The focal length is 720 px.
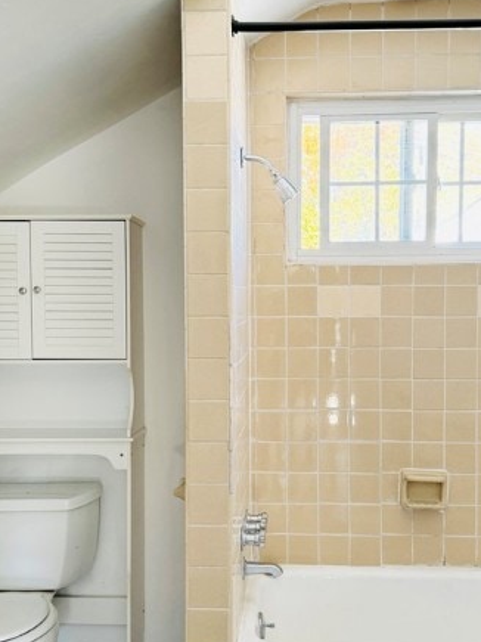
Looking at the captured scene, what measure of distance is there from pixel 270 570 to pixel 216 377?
695 mm

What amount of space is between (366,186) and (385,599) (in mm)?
1481

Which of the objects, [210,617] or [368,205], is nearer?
[210,617]

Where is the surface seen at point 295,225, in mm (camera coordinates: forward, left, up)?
(2618, -202, 346)

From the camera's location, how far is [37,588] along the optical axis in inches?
99.9

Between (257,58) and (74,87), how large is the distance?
71 cm

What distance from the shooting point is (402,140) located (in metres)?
2.61

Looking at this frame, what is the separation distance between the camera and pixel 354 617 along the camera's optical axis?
8.21 ft

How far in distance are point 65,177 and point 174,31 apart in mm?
765

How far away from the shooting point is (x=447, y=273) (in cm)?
251

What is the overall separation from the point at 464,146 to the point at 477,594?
1.59m

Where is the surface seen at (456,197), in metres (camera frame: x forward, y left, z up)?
(2.59, -0.78, 0.44)

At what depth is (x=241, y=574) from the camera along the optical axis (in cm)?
225

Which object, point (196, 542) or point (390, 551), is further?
point (390, 551)

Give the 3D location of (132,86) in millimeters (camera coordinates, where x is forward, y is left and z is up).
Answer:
(2417, 357, 774)

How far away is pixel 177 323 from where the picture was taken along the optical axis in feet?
8.87

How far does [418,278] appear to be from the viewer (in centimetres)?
253

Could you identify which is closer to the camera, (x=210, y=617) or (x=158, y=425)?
(x=210, y=617)

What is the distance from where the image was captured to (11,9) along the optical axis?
1654mm

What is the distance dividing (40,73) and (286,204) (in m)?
0.97

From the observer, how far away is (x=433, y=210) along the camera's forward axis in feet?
8.50
